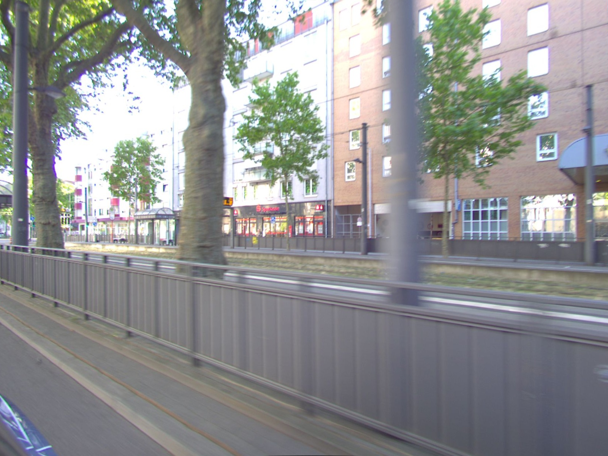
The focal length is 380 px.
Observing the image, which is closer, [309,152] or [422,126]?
[422,126]

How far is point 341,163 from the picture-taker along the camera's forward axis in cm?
3501

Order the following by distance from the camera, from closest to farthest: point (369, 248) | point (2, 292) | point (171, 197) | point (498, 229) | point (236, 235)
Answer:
point (2, 292), point (369, 248), point (498, 229), point (236, 235), point (171, 197)

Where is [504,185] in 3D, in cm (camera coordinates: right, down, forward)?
(1384, -283, 2574)

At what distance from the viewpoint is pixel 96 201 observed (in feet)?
238

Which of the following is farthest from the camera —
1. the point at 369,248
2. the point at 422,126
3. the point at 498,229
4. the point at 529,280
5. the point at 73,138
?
the point at 73,138

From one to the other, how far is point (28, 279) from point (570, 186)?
2732 cm

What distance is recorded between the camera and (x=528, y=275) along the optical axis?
11.6m

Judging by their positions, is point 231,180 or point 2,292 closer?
point 2,292

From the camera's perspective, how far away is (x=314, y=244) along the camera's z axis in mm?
22022

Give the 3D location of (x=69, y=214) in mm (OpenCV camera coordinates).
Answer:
(-35173, -1920, 57825)

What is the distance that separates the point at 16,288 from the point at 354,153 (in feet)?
94.8

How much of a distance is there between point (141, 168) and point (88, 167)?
157 feet

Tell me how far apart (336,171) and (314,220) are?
5350 mm

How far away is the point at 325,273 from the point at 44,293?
8.75 m

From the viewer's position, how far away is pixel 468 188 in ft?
89.9

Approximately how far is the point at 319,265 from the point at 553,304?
412 inches

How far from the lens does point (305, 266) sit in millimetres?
16881

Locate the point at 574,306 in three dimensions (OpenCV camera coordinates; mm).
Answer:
(5360, 1509, 7366)

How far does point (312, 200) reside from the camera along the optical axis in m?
37.2

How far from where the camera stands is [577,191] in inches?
907

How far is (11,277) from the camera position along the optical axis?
27.3ft
